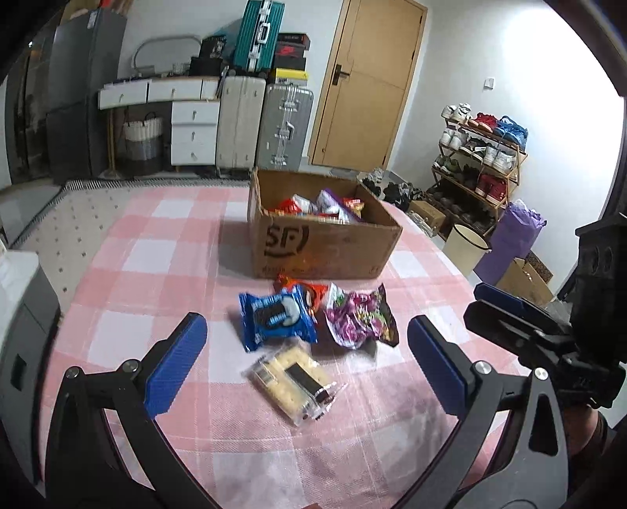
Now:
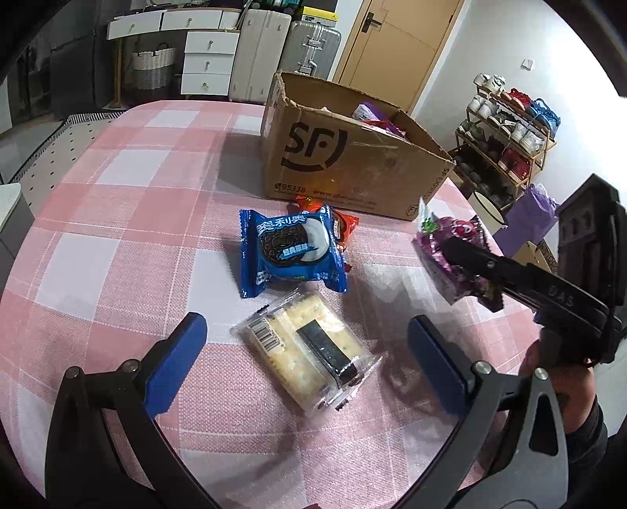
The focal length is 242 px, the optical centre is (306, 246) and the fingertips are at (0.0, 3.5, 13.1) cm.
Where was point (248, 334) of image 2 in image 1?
[252, 375]
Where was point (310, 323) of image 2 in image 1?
[293, 364]
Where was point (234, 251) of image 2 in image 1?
[237, 320]
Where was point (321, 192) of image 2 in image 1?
[298, 269]
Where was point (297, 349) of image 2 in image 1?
[286, 381]
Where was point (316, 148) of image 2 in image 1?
[287, 241]
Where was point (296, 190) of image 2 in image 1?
[278, 270]
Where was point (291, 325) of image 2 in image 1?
[281, 367]
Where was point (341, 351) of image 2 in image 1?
[315, 381]
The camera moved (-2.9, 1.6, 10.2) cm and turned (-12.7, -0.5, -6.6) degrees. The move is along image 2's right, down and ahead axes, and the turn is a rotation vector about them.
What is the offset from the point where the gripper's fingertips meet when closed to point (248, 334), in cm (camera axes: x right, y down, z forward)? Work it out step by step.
Match in image 1: (252, 375)
Lens distortion: too large to triangulate
Depth ≈ 18.4 cm
Right of the camera ≈ -4.7 cm
Down from the camera ≈ 7.1 cm
Offset = (right, down, depth) − fingertips = (-4.7, 7.1, 18.4) − (0.0, 3.5, 13.1) = (-4.7, 3.6, 5.3) cm
Between the fingers? no
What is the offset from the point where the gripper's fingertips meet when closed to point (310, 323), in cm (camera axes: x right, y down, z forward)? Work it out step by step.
Match in image 1: (293, 364)
Lens distortion: too large to triangulate
Depth ≈ 18.6 cm
Right of the camera ≈ 0.3 cm
Down from the camera ≈ 6.1 cm
Offset = (right, down, depth) − fingertips = (0.3, 6.1, 18.6) − (0.0, 3.5, 13.1) = (0.3, 2.6, 5.5) cm
Between the fingers? no
